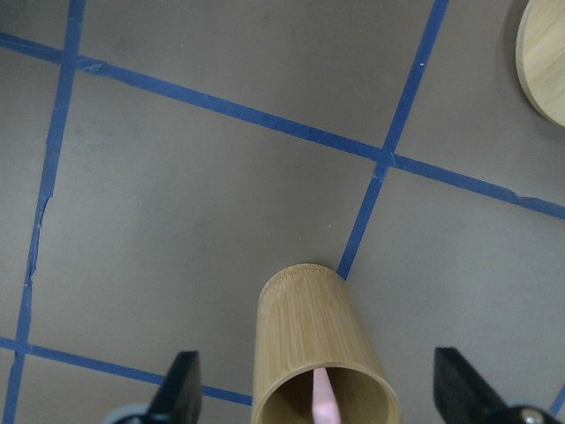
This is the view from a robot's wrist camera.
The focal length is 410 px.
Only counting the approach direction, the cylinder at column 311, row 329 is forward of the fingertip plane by 8 cm.
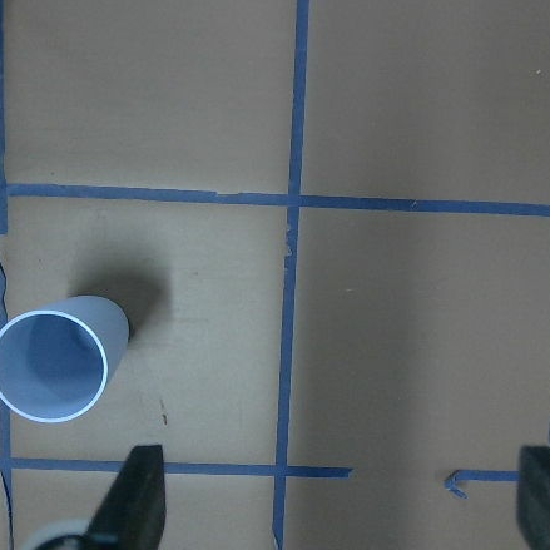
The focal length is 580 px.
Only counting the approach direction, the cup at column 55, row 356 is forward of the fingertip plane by 30 cm.
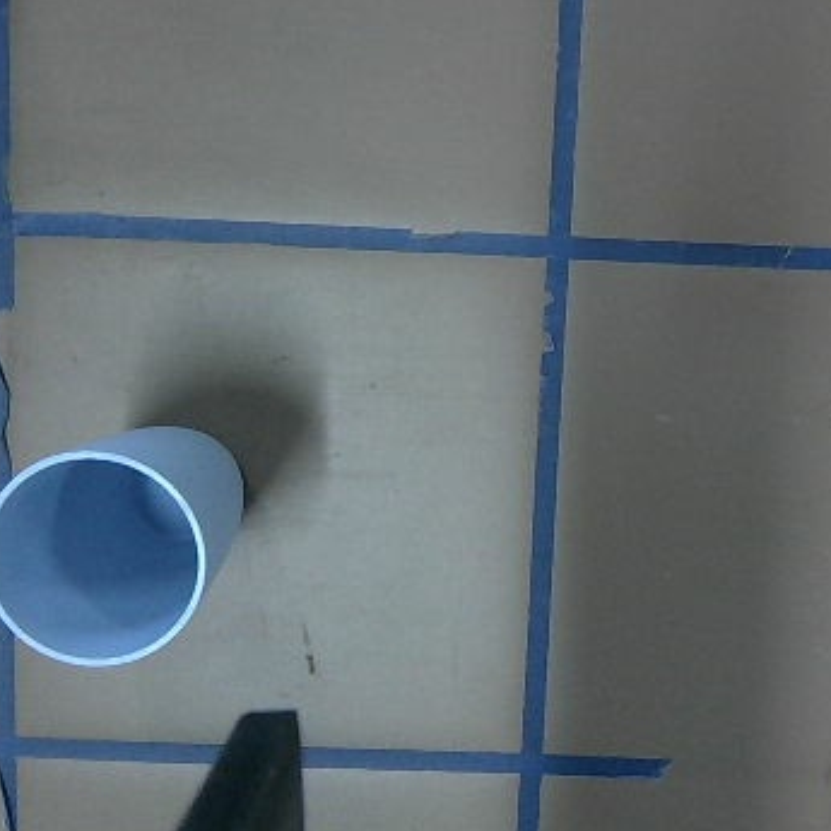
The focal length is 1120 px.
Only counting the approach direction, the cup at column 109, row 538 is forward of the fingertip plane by 30 cm.
